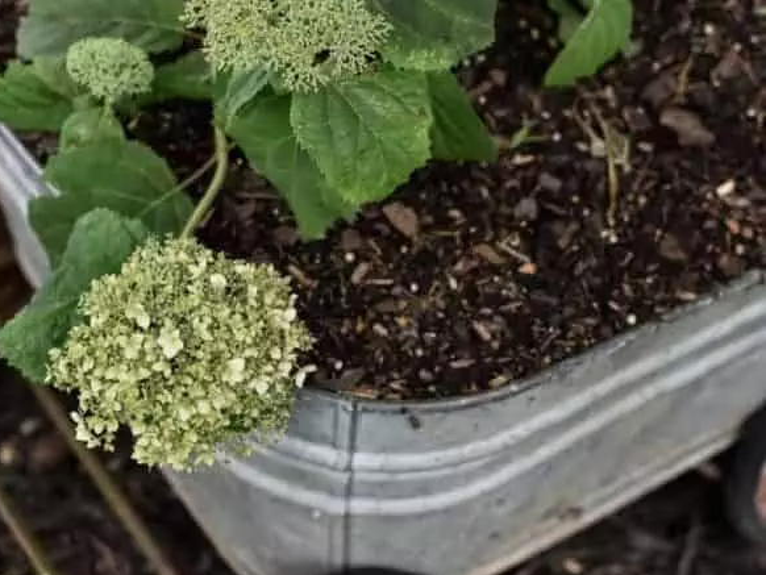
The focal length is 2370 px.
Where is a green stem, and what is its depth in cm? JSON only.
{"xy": [211, 186], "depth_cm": 117.4}
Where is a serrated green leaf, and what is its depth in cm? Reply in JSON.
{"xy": [67, 291], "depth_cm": 109.7}
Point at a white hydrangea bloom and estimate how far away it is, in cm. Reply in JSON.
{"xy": [183, 354], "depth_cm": 106.5}
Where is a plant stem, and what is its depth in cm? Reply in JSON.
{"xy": [111, 495], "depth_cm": 131.5}
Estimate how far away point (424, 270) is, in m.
1.19
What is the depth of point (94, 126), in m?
1.15
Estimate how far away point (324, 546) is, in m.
1.23
